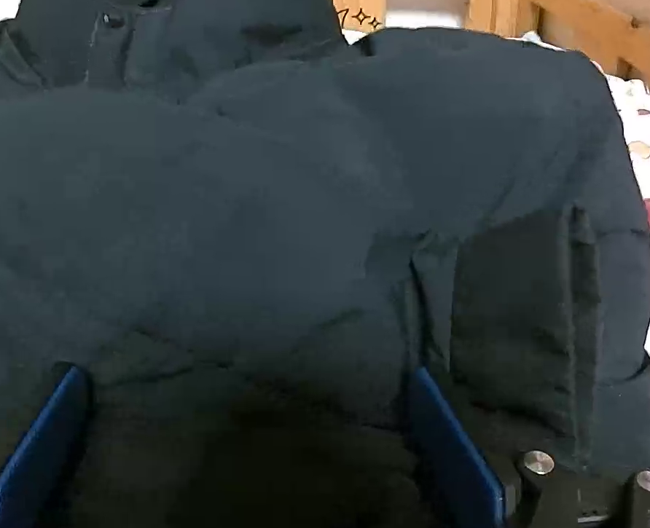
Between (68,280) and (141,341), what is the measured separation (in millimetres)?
29

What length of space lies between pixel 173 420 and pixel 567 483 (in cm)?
9.7

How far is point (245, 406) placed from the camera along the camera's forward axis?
0.378ft

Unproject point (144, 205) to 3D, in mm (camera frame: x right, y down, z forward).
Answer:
(-52, -17, 121)

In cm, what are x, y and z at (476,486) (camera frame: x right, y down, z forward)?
(3.1, 4.3, 7.7)

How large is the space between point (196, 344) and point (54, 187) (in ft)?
0.219

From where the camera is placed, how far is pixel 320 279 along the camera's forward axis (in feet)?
0.407

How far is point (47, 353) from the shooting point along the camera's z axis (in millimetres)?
107

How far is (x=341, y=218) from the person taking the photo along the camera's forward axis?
130 mm

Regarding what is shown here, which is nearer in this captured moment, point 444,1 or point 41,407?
point 41,407

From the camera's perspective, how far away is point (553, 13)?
1.834 ft

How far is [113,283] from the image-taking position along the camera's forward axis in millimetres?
117

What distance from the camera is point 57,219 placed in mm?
117

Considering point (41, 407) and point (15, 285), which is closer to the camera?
point (41, 407)

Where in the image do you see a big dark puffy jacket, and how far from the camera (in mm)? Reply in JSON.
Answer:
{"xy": [211, 207], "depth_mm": 123}

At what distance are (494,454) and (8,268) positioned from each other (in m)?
0.142

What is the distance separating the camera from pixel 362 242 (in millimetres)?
130

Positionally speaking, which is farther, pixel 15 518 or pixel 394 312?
pixel 394 312
